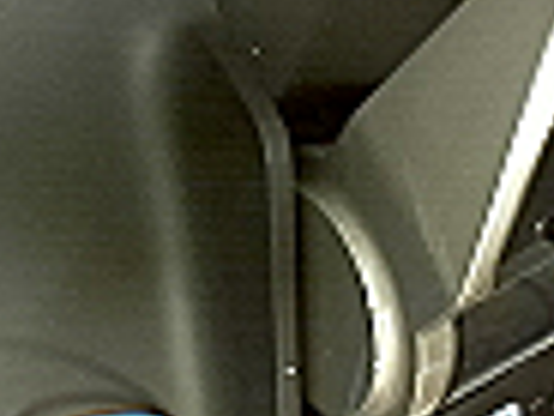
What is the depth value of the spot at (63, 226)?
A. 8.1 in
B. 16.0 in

A.

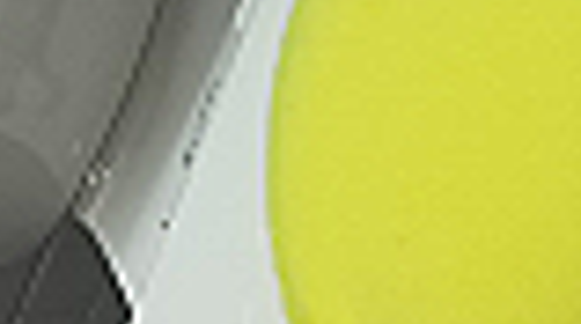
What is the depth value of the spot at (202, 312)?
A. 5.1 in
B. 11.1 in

B.

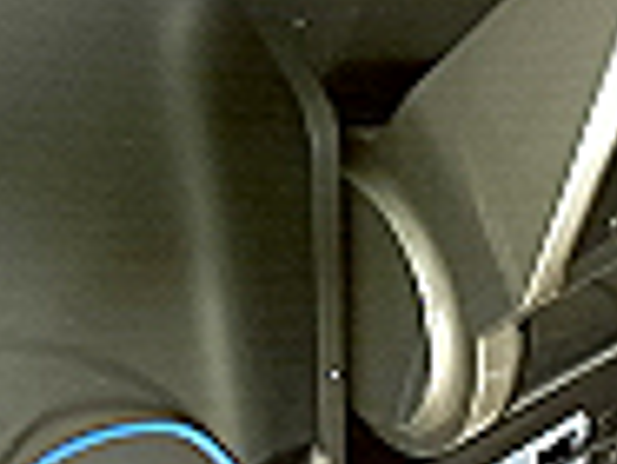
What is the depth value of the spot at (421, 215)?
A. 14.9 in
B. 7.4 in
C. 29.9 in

B.

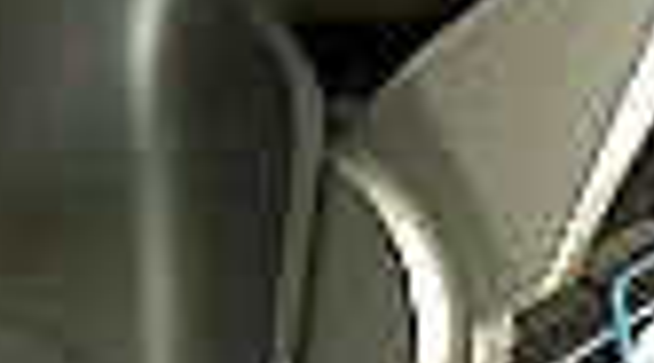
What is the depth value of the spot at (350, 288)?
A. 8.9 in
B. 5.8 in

A.

